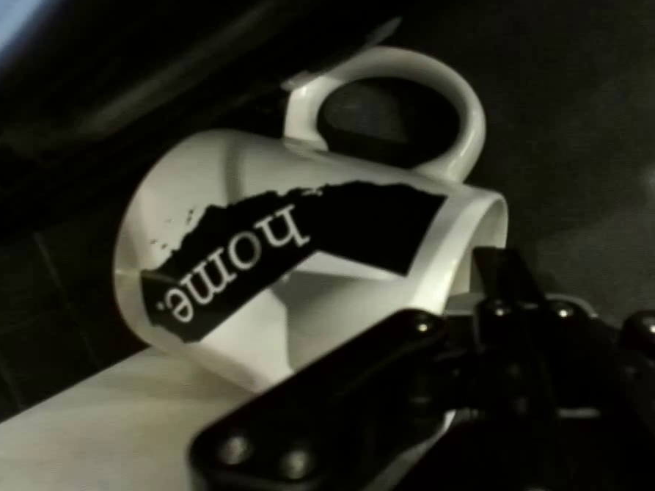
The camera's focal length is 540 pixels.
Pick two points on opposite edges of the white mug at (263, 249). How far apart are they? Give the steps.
Real size ≈ 13.5 cm
Edge pixels: (124, 318), (481, 143)
Apparent size = √((481 - 124)² + (318 - 143)²) = 398 px
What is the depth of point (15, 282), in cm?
33.6
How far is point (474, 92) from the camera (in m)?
0.194
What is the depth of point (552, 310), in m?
0.127
